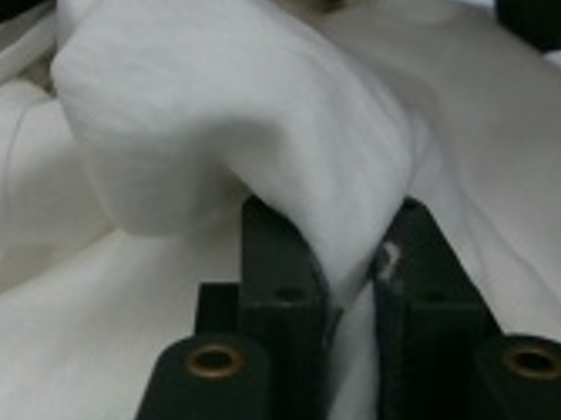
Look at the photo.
Kindly provide the distance between the spot at 236,65 and the white garment at 213,109. -> 0.6 cm
how far away is the spot at 236,65 from the camera in this shot -> 9.4 cm
I need to know if the white garment at 213,109 is closer than 4 cm to the camera. Answer yes or no. -> no
is the spot at 532,357 closer than 10 cm to the camera
Answer yes or no. -> yes
